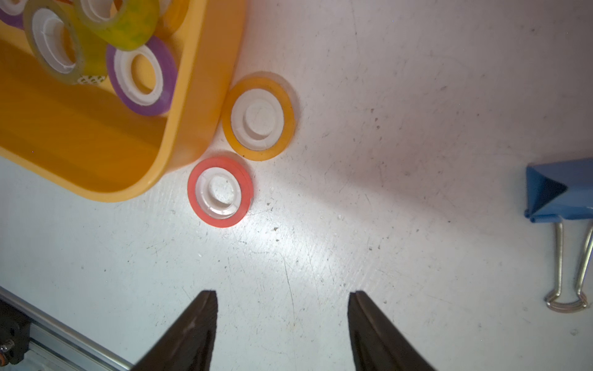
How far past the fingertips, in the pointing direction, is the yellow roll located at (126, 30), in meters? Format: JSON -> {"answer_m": 0.095}
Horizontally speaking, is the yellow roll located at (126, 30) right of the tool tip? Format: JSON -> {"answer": false}
